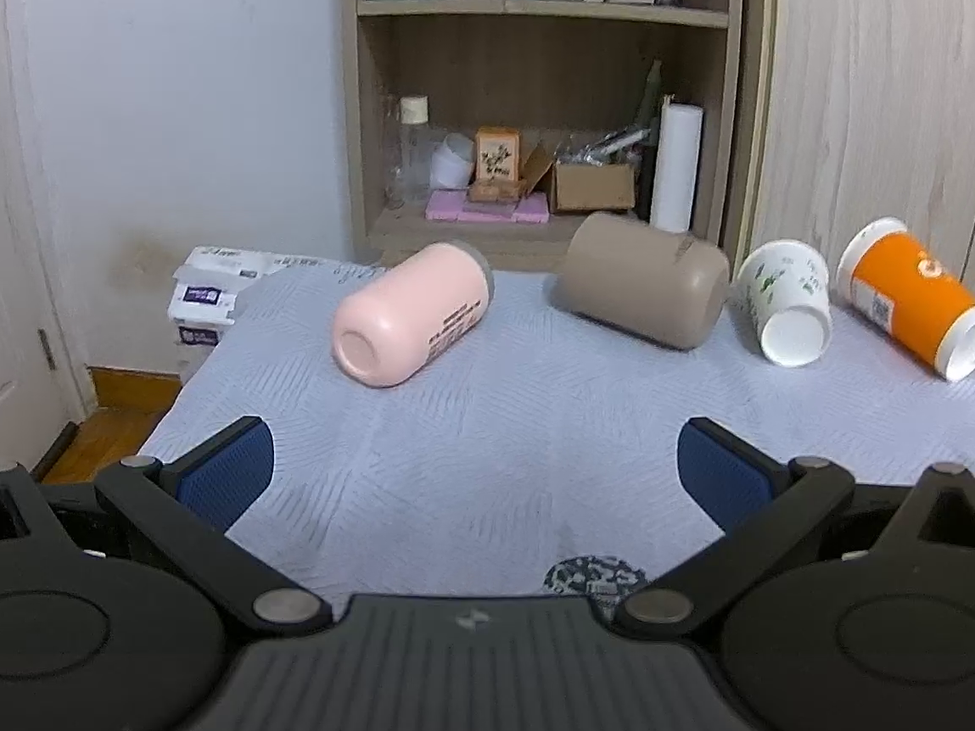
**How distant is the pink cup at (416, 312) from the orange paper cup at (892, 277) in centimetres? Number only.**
36.6

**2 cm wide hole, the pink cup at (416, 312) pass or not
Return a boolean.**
false

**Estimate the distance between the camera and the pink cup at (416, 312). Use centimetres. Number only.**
37.3

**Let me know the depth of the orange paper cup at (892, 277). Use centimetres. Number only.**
41.7

